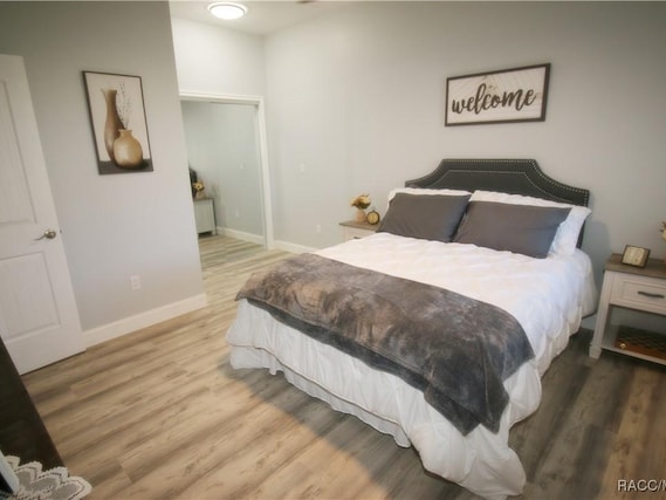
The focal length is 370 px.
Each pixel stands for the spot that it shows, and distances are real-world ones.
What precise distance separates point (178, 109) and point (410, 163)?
217 cm

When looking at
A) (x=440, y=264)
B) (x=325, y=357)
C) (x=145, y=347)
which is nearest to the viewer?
(x=325, y=357)

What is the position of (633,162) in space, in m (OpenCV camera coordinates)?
(2.03, -0.59, 2.50)

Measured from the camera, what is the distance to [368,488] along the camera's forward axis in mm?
1620

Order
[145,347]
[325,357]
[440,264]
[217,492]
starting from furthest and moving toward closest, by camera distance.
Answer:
[145,347] → [440,264] → [325,357] → [217,492]

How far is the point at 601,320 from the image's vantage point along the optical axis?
245 centimetres

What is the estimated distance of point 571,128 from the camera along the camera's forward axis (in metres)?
2.69

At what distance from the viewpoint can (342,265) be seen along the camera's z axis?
232cm

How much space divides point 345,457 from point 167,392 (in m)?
1.21

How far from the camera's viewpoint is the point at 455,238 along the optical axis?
283cm

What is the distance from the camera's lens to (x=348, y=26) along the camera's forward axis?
12.4 feet

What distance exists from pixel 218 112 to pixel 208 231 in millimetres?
1887

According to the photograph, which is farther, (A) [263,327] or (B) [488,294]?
(A) [263,327]

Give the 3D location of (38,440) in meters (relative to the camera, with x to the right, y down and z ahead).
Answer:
(-0.85, 0.55, 1.05)

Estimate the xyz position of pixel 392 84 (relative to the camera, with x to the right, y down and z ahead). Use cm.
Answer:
(58, -162, 361)

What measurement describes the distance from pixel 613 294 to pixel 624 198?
72cm

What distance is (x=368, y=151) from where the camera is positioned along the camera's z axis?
13.0 ft

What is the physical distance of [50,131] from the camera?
248cm

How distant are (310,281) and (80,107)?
2105mm

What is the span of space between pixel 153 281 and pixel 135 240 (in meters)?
0.39

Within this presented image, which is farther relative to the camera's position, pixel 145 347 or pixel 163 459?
pixel 145 347

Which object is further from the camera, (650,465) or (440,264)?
(440,264)

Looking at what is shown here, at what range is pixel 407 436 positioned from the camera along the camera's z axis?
1.59 metres
